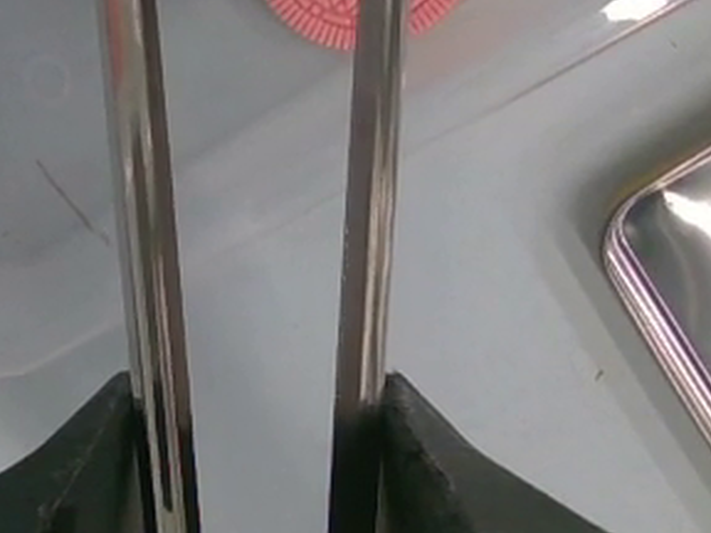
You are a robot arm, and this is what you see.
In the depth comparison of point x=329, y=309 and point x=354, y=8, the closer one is point x=354, y=8.
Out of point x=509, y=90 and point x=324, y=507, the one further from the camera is point x=324, y=507.
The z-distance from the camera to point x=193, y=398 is 9.0 inches.
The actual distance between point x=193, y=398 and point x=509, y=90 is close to 4.0 inches.
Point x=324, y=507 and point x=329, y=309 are 2.1 inches apart.
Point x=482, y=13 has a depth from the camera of 7.6 inches.
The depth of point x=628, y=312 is 8.4 inches.
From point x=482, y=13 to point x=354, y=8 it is 1.0 inches.
